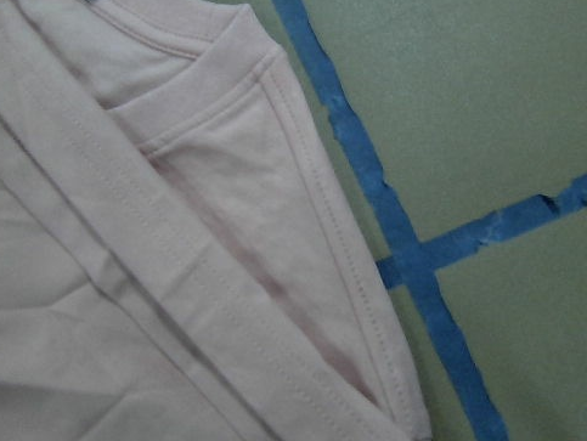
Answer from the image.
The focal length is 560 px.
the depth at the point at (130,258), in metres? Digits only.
0.188
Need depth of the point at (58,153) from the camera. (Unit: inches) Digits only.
7.8
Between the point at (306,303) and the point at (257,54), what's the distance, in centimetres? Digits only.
8.9
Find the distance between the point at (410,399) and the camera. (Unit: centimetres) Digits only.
17.3
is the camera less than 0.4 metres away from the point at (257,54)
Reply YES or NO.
YES
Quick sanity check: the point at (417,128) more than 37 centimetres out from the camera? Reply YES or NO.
NO
